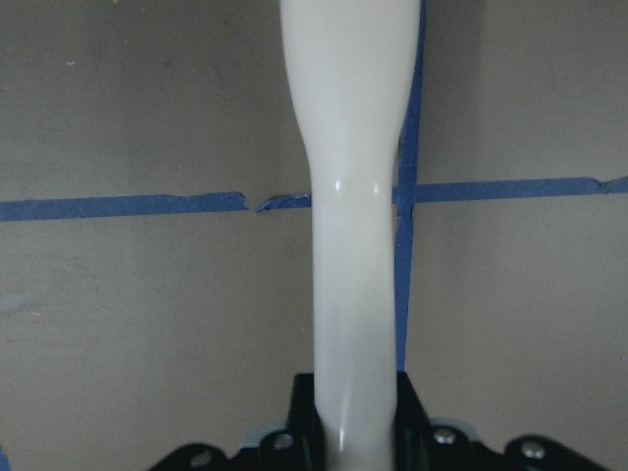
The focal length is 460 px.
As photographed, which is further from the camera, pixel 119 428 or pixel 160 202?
pixel 119 428

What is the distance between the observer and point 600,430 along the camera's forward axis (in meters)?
0.306

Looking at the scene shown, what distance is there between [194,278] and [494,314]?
17.2cm

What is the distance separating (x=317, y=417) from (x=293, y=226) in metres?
0.121

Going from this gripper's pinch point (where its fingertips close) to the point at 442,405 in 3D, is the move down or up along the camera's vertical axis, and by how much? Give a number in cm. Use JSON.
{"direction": "down", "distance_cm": 4.8}

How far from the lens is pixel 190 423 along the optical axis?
27.2 centimetres

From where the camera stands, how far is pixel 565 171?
9.45 inches

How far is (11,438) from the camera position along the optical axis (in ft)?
0.862

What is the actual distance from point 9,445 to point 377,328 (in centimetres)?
25.8

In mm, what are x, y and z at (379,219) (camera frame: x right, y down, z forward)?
(18, -5, 129)

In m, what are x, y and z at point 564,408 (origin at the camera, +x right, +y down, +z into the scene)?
(0.163, 0.112, 0.297)

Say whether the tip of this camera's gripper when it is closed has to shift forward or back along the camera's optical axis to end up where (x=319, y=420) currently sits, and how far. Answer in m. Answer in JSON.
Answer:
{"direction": "back", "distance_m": 0.032}

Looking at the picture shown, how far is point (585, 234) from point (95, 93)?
0.263 meters

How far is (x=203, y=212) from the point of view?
22.9 centimetres

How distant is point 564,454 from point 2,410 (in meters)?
0.284

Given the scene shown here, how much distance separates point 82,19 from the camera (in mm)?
195

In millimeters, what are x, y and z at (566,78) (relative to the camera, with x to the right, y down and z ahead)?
(124, -78, 223)

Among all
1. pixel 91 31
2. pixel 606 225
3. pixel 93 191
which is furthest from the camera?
pixel 606 225

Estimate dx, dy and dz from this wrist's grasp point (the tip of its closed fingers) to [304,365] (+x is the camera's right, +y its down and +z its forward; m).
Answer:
(-0.018, 0.017, 0.105)

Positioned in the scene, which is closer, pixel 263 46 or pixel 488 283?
pixel 263 46

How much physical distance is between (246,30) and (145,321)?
0.514 ft

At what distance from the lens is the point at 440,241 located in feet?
0.808

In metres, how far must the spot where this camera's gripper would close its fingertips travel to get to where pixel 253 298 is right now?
0.102

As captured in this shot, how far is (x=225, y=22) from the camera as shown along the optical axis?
7.91 inches

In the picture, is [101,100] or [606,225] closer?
[101,100]

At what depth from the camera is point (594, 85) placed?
226mm

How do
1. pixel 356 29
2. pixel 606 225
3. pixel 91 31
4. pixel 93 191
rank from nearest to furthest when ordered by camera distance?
pixel 356 29
pixel 91 31
pixel 93 191
pixel 606 225
